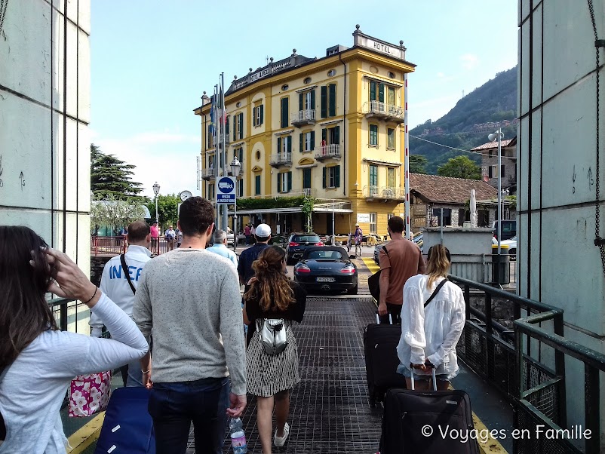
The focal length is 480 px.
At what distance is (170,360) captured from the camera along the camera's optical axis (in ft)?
8.79

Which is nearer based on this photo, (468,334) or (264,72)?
(468,334)

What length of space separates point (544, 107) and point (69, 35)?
16.7ft

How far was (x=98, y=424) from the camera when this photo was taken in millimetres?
4383

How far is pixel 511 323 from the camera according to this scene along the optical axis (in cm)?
741

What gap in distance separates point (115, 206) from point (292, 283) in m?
39.4

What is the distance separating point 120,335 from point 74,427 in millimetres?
2919

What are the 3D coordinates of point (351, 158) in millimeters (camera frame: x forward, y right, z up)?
(38812, 3898, 5469)

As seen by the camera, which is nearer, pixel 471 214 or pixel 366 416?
pixel 366 416

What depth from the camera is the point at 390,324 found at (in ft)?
15.8

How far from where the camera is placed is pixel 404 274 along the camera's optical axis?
5.46m

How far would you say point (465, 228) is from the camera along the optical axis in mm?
10695

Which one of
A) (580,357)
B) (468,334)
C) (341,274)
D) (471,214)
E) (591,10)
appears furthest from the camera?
(471,214)

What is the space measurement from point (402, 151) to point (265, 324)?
3984cm

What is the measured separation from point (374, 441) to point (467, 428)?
4.90ft

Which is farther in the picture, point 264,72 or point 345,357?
point 264,72

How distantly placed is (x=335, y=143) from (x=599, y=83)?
121 feet

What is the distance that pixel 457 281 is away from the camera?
6.30 m

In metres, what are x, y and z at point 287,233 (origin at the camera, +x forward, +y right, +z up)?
(41.66, -1.33, -0.55)

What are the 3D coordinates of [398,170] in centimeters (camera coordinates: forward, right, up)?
(4116, 817, 484)

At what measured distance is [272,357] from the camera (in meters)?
3.87

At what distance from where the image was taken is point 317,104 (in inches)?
1618

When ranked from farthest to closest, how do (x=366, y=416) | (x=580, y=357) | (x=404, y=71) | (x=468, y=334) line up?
(x=404, y=71)
(x=468, y=334)
(x=366, y=416)
(x=580, y=357)
